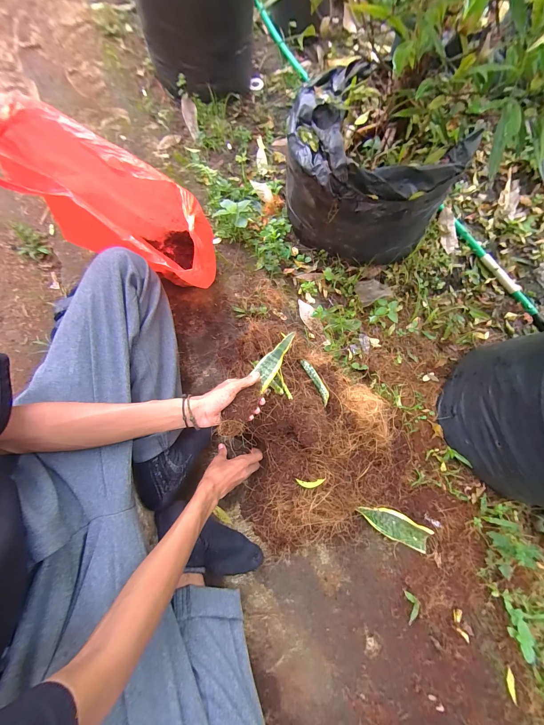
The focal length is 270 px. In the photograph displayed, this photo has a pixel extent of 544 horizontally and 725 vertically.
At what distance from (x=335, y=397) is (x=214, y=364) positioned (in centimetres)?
28.9

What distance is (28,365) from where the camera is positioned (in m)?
0.657

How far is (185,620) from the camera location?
1.258 feet

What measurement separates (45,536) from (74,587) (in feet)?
0.323

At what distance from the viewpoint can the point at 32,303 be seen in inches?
27.20

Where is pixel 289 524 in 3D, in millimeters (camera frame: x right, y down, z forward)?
(33, 305, 509)

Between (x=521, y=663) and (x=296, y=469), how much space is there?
0.562m

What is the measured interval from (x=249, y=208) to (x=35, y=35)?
1098mm

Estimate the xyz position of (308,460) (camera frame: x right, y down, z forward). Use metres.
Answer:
(0.069, 0.186, 0.514)

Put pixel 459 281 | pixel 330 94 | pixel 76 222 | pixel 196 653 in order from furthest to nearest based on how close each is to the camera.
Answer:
pixel 459 281 > pixel 330 94 > pixel 76 222 > pixel 196 653

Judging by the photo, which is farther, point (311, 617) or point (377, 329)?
point (377, 329)

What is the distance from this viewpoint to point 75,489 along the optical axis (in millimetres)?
386

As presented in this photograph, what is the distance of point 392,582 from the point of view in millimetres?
536

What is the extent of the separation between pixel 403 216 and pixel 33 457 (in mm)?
790

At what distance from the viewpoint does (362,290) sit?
27.41 inches

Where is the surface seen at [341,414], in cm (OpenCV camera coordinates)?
(13.8, 10.3, 54.2)

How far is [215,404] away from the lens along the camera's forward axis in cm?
42.6

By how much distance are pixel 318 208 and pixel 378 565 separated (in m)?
0.759

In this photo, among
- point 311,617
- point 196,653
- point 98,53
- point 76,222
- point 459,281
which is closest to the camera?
point 196,653

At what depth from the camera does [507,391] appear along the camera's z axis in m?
0.471

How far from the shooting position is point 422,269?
0.724 meters

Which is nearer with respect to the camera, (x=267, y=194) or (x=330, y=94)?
(x=330, y=94)

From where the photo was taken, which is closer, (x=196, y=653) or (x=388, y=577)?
(x=196, y=653)
